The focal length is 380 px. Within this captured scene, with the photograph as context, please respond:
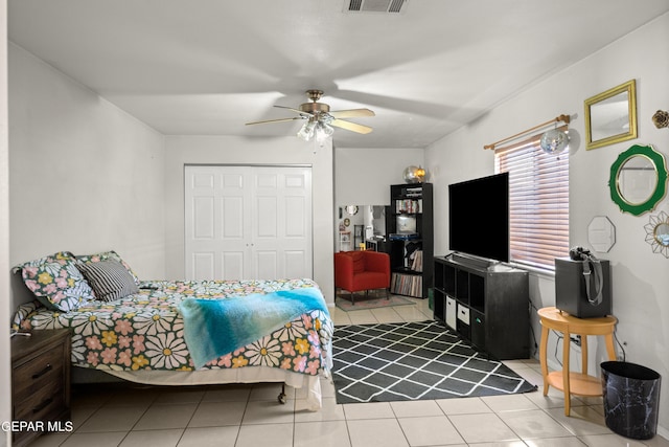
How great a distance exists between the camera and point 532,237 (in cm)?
356

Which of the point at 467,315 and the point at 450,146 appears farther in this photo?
the point at 450,146

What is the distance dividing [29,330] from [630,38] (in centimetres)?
426

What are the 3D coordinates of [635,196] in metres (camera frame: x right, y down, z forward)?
(1.90, -0.17, 2.43)

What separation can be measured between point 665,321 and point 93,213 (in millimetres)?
4391

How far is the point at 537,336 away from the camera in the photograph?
3.44 metres

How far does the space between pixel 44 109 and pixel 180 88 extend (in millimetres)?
1033

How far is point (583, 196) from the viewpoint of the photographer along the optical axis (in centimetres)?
287

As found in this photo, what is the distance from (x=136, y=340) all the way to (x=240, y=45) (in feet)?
6.81

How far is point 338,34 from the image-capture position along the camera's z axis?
244 centimetres

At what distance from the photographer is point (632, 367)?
2348mm

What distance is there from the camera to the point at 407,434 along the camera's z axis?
2.29m

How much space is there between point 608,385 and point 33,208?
156 inches

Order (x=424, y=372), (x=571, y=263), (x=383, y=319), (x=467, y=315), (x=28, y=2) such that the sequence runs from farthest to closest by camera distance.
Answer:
(x=383, y=319), (x=467, y=315), (x=424, y=372), (x=571, y=263), (x=28, y=2)

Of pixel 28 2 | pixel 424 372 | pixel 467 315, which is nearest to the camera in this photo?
pixel 28 2

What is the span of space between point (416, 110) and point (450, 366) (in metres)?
2.61

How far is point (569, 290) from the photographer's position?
2.56m

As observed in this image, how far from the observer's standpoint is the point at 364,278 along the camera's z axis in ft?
18.3

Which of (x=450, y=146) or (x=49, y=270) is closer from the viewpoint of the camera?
(x=49, y=270)

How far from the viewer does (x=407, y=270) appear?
6.13 metres

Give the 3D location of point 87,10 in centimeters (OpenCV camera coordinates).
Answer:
(-140, -120, 216)

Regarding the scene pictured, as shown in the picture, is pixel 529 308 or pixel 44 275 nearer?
pixel 44 275

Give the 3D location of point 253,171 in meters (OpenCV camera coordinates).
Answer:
(-1.17, -0.75, 5.52)
